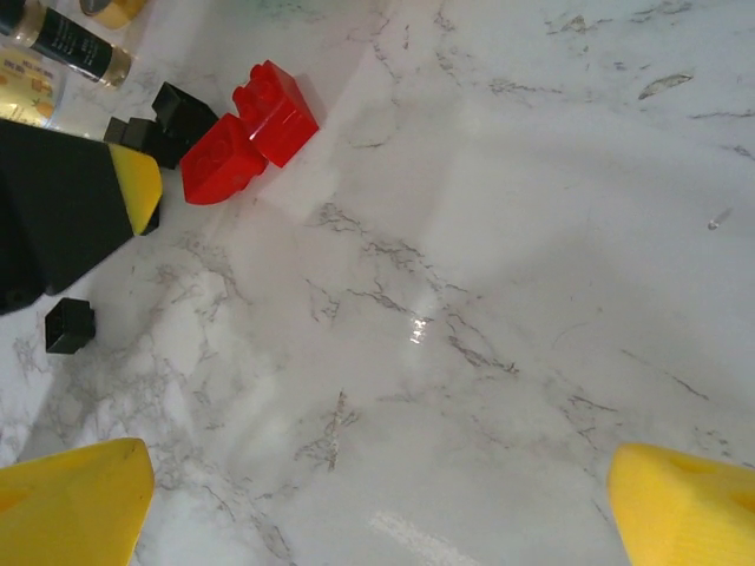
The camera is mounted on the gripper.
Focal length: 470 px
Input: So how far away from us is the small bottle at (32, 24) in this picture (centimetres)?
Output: 35.2 cm
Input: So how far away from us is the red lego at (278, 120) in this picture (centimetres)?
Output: 24.0 cm
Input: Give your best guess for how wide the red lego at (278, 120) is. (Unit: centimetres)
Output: 3.4 cm
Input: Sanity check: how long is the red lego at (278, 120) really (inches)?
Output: 2.0 in
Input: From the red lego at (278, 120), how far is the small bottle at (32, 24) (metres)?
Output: 0.265 m
